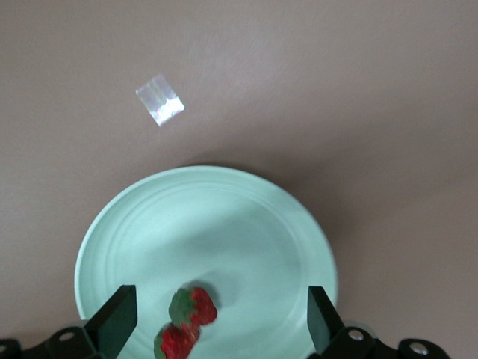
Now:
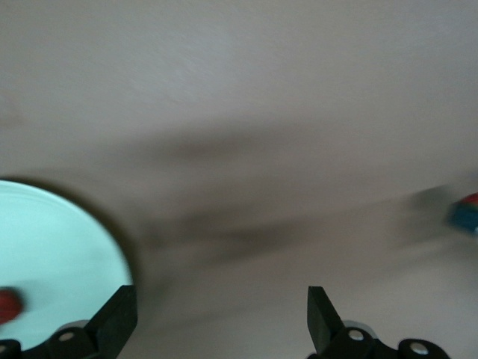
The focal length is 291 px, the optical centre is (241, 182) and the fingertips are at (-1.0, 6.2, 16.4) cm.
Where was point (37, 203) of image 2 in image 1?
[223, 185]
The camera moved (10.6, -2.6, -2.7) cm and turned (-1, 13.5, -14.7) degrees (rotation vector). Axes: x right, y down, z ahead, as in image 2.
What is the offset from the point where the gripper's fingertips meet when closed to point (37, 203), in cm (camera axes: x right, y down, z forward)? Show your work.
Match in image 1: (223, 185)
Lens distortion: small
Corrected for the turn = (223, 185) rotated by (1, -13.5, 14.7) degrees = (153, 166)
Disparity in x = 153 − 37 = 116 px
Pixels from centre = 153 − 241 = -88 px
Depth = (focal length × move right − pixels from centre × move ahead) / disparity = (291 × 10.6 − (-88) × (-2.7)) / 116 = (3084.6 − 237.6) / 116 = 2847 / 116 = 24.5 cm
Right of the camera ≈ -17.4 cm
Down from the camera ≈ 1.7 cm
From the fingertips = (right, down, depth) − fingertips = (-17.4, 1.7, 24.5) − (-1.0, 6.2, 16.4) = (-16.4, -4.5, 8.1) cm
Would closing now pinch that exact spot? no
